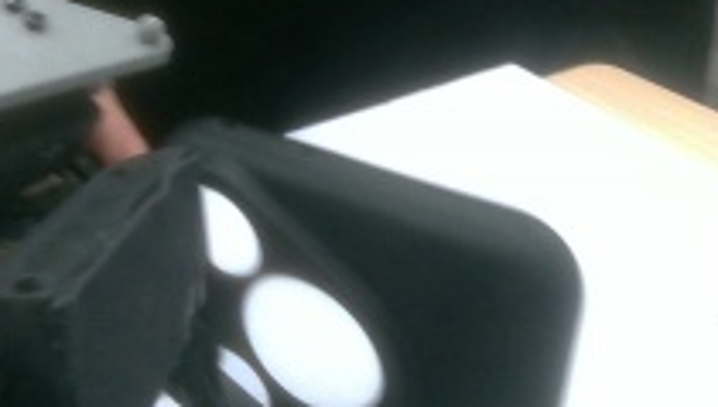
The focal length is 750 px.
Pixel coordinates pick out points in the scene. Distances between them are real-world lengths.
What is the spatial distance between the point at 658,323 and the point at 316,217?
0.946 feet

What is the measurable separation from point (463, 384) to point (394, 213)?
3.0 centimetres

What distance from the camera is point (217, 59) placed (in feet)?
3.71

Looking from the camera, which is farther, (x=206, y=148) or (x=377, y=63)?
(x=377, y=63)

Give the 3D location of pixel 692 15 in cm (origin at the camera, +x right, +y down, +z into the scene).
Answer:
(64.6, -36.3, 137.9)

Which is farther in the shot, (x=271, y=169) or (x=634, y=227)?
(x=634, y=227)

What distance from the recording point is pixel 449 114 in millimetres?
565

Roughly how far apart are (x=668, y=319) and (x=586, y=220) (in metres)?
0.09

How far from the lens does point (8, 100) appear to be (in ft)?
0.49

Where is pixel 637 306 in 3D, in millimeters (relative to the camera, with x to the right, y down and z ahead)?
(140, 51, 370)

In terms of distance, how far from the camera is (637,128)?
1.819 ft

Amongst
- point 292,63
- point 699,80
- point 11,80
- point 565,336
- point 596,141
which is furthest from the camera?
point 699,80

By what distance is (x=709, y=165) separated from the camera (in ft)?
1.64

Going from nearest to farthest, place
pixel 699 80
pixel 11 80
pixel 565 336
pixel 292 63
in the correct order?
pixel 565 336
pixel 11 80
pixel 292 63
pixel 699 80

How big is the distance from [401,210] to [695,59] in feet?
4.89

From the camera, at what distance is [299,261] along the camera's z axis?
12.4 cm

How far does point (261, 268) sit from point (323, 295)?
0.01 metres

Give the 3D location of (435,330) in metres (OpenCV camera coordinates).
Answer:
(0.012, 0.019, 0.117)

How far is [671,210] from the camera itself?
0.43 m

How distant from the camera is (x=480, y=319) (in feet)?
0.37

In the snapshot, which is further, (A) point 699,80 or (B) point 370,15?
(A) point 699,80

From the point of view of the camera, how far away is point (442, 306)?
115 mm

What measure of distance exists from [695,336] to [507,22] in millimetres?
1236
